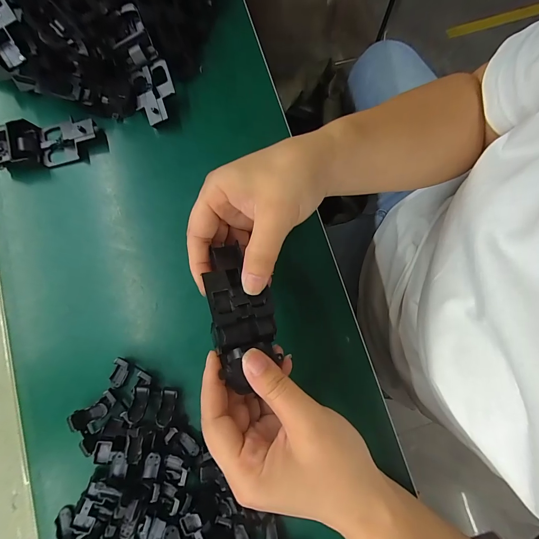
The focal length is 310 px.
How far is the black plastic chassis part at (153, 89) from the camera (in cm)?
29.9
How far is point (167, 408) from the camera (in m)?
0.248
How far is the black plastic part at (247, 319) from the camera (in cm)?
20.9
